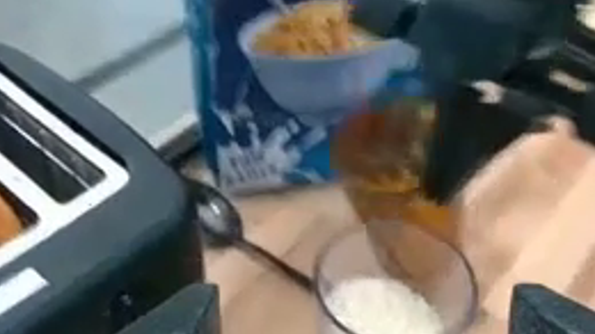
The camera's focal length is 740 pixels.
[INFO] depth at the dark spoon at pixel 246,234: 59.7 cm
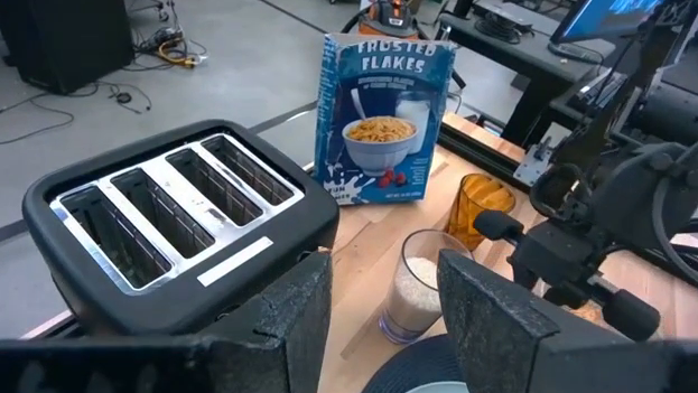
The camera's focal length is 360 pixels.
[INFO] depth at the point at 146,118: 208.4 cm
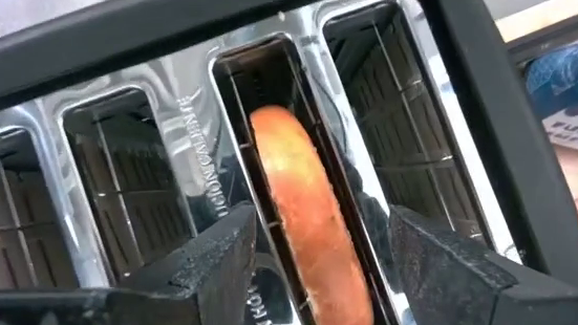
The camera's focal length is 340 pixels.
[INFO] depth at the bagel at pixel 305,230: 11.6 cm
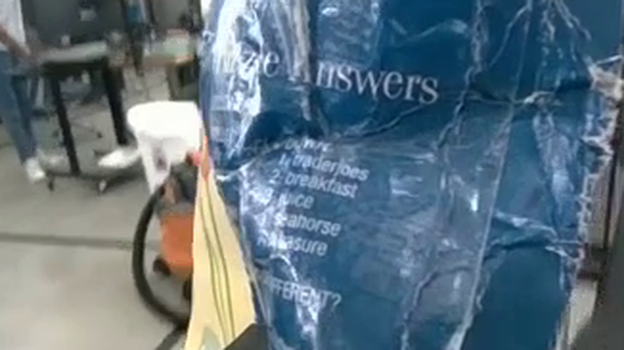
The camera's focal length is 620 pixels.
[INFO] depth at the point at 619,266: 64.5 cm
